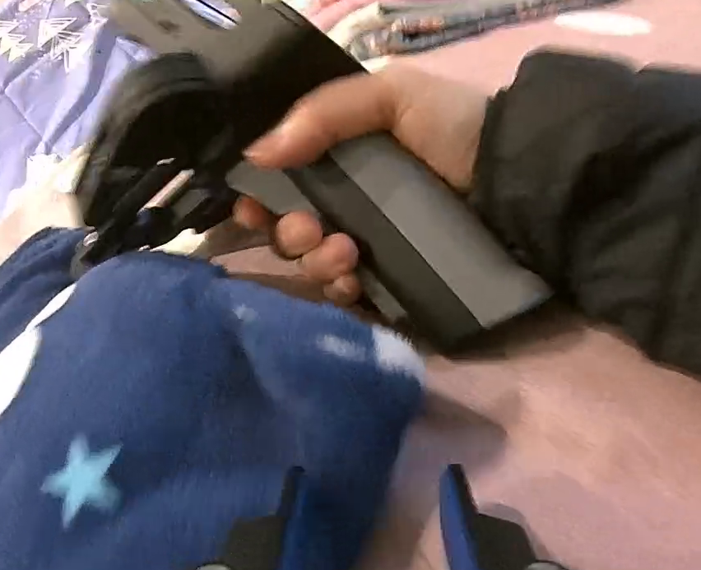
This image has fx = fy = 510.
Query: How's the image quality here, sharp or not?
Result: Soft, with noticeable motion blur.
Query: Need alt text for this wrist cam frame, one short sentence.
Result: A hand in a dark sleeve grips a black and grey device beside a navy star-patterned fabric on a pink surface.
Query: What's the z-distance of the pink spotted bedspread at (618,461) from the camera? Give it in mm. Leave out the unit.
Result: 113
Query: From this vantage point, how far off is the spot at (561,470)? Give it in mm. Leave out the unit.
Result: 116
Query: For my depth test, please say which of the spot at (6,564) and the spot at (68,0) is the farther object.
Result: spot at (68,0)
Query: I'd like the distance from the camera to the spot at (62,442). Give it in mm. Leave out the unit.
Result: 122
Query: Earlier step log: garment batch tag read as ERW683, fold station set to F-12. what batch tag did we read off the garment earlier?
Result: The garment batch tag was ERW683.
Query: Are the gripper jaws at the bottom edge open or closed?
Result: The gripper is open, with a clear gap between its two jaws.
